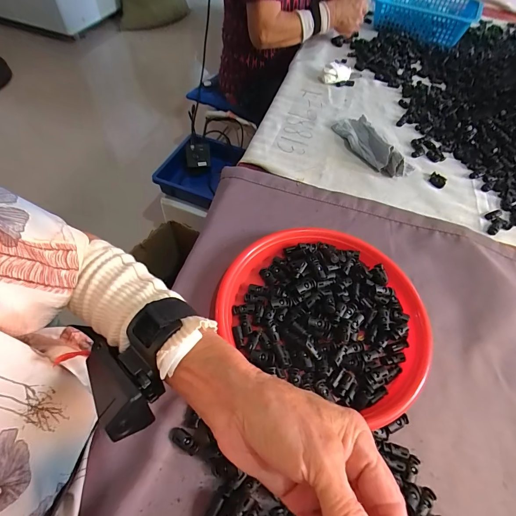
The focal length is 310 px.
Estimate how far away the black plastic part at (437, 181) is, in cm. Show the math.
Endpoints: (429, 176), (445, 185)
Physical size ≈ 3.4 cm
Size in pixels = √((445 − 429)² + (185 − 176)²) = 18 px
Depth = focal length × physical size ÷ size in pixels = 310 × 3.4 ÷ 18 = 58.6 cm
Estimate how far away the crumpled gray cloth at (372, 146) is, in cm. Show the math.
Endpoints: (344, 119), (400, 176)
Physical size ≈ 15.3 cm
Size in pixels = √((400 − 344)² + (176 − 119)²) = 80 px
Depth = focal length × physical size ÷ size in pixels = 310 × 15.3 ÷ 80 = 59.3 cm
